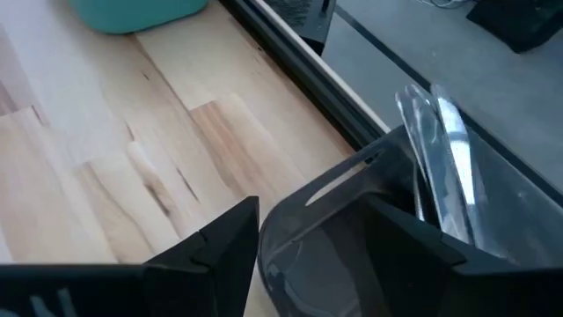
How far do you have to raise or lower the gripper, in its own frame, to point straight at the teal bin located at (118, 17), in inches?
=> Up: 3.3 inches.
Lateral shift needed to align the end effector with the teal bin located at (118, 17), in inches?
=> Left: 5.9 inches.
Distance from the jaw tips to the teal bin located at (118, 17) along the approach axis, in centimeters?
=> 16.4 centimeters.
